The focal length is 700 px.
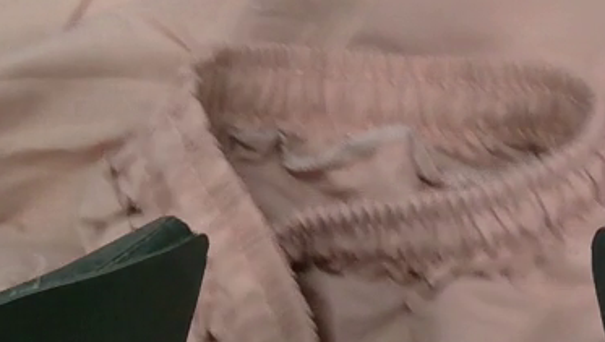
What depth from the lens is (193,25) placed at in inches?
10.53

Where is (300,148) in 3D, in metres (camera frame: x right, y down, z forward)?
(0.000, -0.009, 0.267)

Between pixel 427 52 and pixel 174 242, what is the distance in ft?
0.516

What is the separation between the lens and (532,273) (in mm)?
217

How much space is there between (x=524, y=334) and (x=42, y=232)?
0.565 ft

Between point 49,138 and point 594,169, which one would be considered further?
point 49,138

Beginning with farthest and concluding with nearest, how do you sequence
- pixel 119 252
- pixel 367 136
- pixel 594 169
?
pixel 367 136 → pixel 594 169 → pixel 119 252

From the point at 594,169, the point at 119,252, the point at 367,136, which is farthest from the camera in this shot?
the point at 367,136

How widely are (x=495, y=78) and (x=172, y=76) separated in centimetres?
11.8

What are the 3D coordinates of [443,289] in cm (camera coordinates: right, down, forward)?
(4.6, 3.8, 22.2)

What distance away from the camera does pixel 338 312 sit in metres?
0.230

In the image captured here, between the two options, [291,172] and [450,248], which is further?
[291,172]

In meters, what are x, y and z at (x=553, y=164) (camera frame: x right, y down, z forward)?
(0.076, -0.002, 0.204)

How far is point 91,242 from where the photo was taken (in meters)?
0.223

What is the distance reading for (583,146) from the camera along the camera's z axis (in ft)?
0.672

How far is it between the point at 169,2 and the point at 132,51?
0.081 ft

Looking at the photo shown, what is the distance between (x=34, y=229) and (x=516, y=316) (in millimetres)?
173

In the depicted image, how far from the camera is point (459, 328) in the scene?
216mm

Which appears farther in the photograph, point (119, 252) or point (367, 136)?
point (367, 136)

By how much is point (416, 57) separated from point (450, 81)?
16 mm

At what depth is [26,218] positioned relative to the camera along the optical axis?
271mm

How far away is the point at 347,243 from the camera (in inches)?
8.66

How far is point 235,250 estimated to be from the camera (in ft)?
0.654
